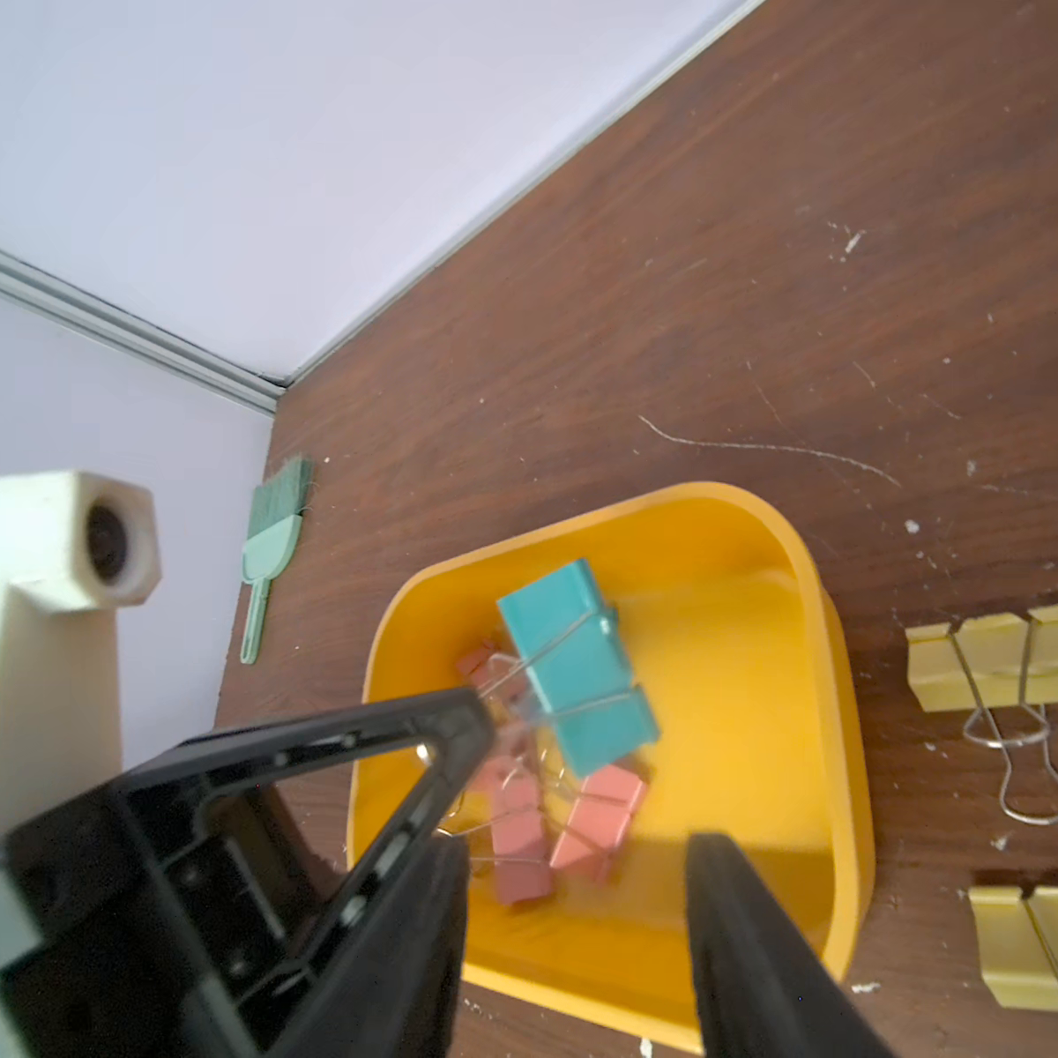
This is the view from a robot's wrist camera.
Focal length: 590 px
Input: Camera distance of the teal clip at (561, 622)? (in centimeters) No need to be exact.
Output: 16
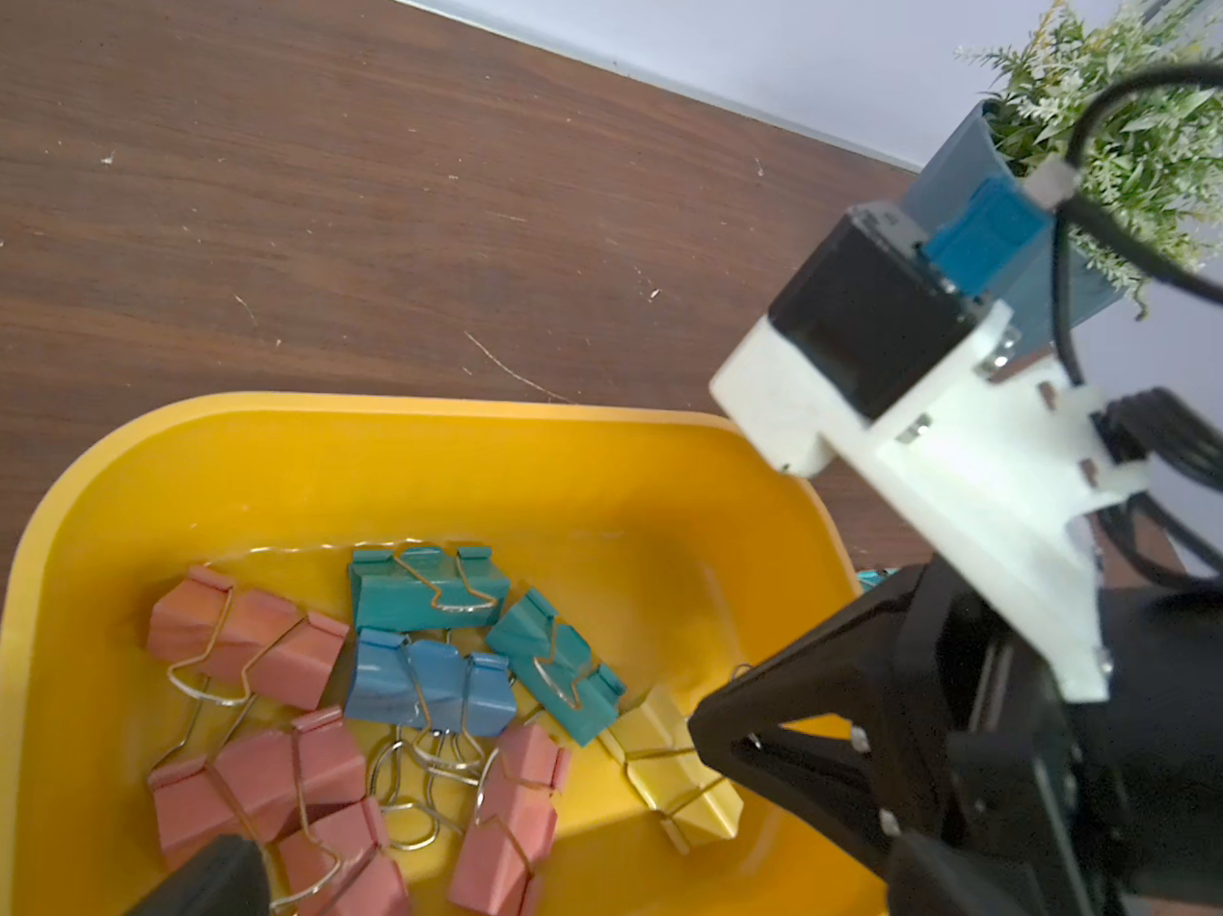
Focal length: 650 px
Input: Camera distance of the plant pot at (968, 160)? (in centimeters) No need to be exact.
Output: 36
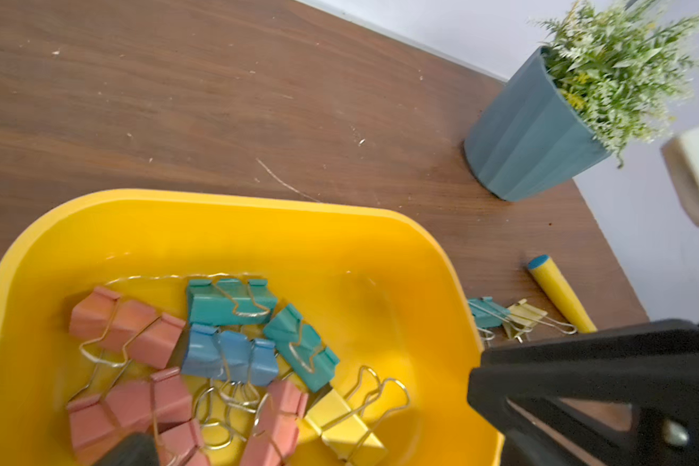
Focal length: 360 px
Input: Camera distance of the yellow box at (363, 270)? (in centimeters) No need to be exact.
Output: 29
